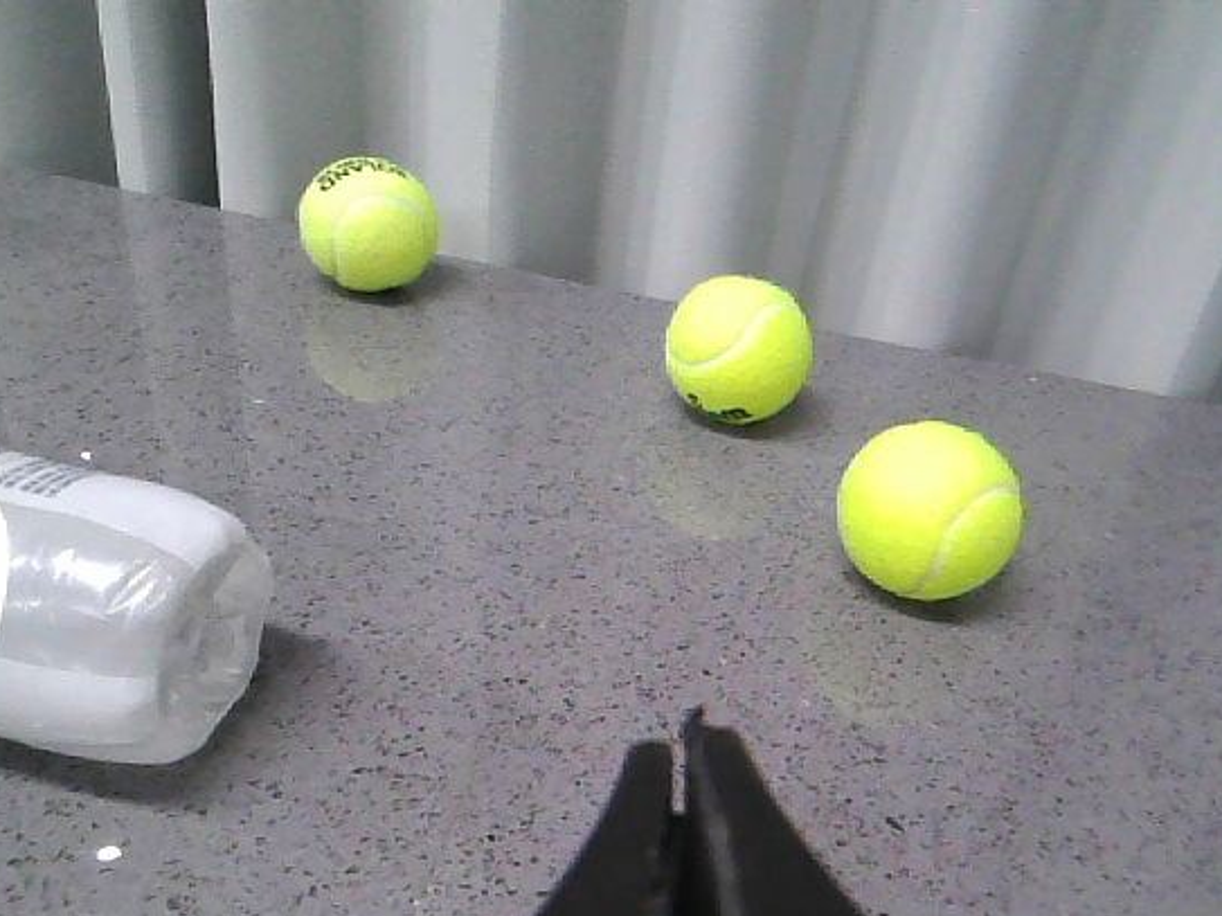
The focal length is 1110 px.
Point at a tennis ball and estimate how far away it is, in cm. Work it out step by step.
Pixel: (930, 505)
Edges: (838, 510), (1022, 510)
Size in pixels = 1022 − 838 = 184 px
Real size ≈ 6.6 cm
Distance = focal length × real size ÷ size in pixels = 1110 × 6.6 ÷ 184 = 39.8 cm
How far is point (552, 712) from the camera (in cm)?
34.6
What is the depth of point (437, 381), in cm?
51.5
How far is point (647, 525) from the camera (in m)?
0.440
